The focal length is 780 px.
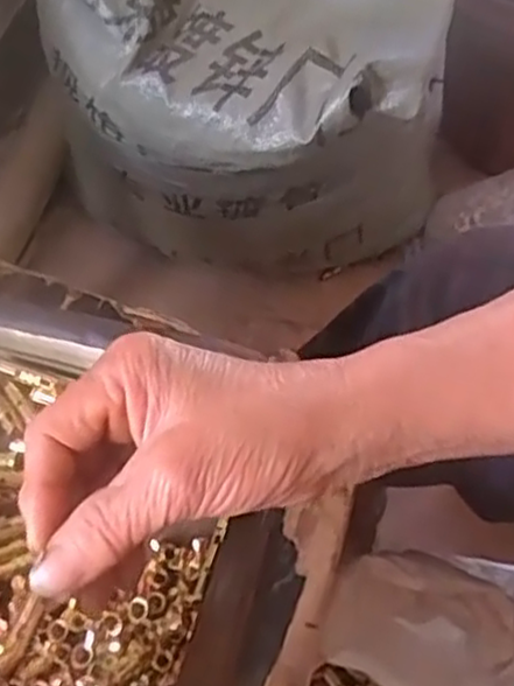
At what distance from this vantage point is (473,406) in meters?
0.304

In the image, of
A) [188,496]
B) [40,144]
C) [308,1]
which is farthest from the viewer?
[40,144]

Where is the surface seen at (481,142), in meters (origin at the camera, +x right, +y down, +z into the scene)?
(0.291, -0.258, 0.990)

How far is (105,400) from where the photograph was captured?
0.289m

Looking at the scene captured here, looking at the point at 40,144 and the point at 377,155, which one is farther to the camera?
the point at 40,144

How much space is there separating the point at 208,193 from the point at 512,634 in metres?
0.461

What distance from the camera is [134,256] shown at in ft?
3.515

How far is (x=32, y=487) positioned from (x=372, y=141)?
0.568 meters

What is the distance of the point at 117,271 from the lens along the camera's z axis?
3.554 feet

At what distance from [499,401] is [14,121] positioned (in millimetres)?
883

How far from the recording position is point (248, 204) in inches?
31.04

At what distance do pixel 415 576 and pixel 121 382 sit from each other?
266mm

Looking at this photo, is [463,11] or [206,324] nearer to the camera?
[463,11]

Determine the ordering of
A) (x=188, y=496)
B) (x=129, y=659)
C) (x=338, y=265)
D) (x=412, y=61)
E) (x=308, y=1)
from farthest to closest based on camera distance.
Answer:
(x=338, y=265) > (x=308, y=1) > (x=412, y=61) > (x=129, y=659) > (x=188, y=496)

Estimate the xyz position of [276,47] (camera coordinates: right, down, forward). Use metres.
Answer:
(0.016, -0.231, 0.589)

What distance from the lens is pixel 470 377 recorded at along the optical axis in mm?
305

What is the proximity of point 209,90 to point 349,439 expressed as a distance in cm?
36.5

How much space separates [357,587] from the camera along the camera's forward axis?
0.475m

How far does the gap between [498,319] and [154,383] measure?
5.40 inches

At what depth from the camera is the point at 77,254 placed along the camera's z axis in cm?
108.6

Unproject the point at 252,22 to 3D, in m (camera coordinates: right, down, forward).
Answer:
(-0.004, -0.254, 0.595)

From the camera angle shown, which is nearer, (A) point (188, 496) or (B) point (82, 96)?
(A) point (188, 496)

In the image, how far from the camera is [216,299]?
1.044 metres
